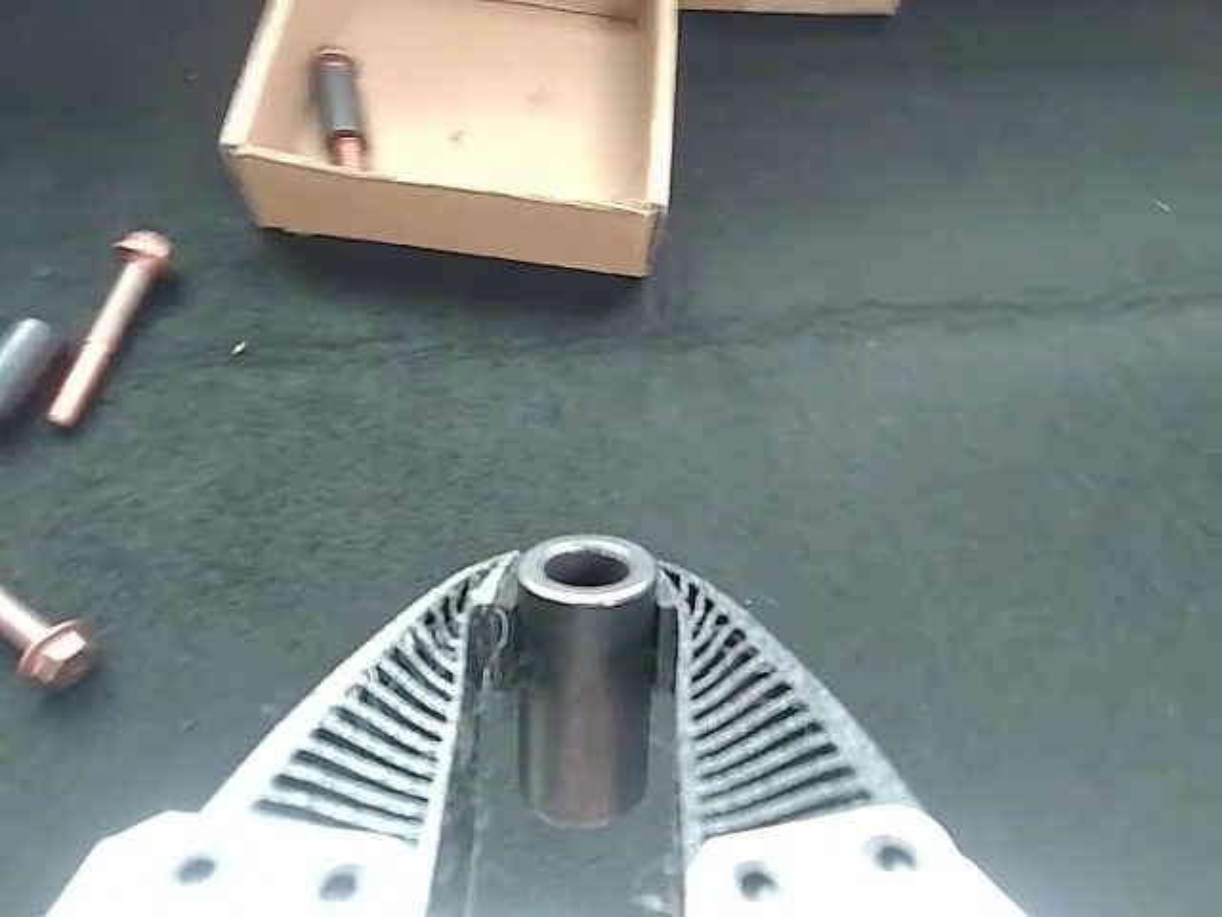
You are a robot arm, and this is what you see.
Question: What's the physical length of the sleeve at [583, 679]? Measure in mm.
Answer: Probably 42 mm.

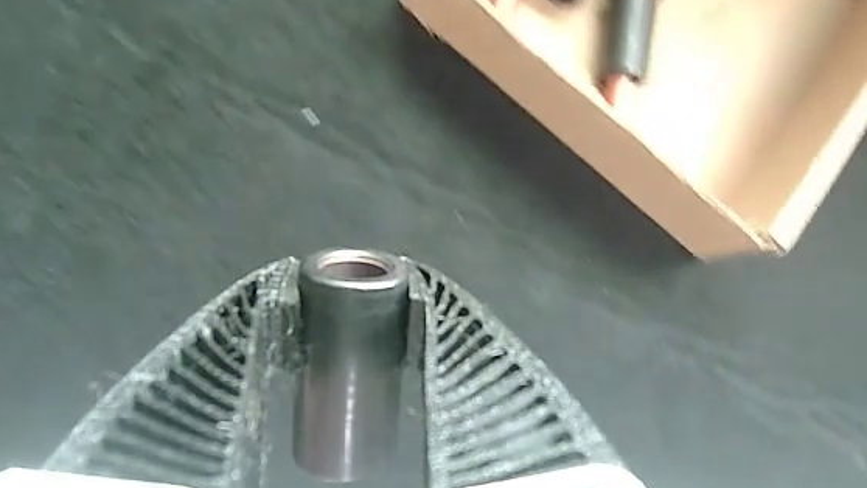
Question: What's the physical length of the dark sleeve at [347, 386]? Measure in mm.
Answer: Probably 40 mm.

